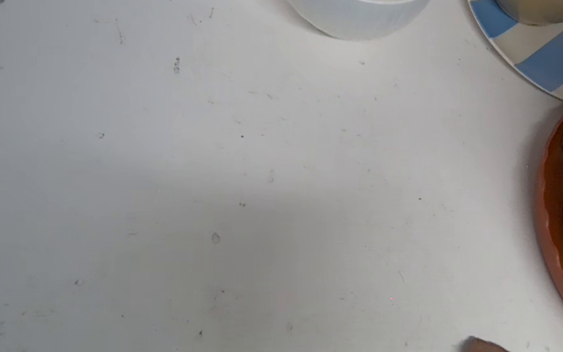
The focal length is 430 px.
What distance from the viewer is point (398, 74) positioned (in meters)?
0.313

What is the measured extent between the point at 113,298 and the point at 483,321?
0.658ft

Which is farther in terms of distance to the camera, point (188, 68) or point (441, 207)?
point (188, 68)

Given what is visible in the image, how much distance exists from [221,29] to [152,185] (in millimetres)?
114

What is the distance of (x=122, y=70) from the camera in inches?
11.55

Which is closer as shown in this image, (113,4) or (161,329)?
(161,329)

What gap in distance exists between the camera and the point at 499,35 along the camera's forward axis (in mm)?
333

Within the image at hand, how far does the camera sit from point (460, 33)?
1.111 feet

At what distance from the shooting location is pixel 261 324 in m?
0.233

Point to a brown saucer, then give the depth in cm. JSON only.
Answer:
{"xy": [555, 235], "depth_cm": 25.3}

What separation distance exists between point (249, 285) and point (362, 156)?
0.342 ft

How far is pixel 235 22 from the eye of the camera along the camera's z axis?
319 millimetres

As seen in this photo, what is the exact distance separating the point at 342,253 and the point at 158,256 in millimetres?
96

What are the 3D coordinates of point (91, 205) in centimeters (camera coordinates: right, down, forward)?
(-9.3, 1.5, 25.6)

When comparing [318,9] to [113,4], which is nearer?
[318,9]

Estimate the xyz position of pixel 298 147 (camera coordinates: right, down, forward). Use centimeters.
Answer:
(1.3, -1.7, 28.1)

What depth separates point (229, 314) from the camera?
0.771 ft

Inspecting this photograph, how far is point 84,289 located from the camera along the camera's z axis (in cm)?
23.7
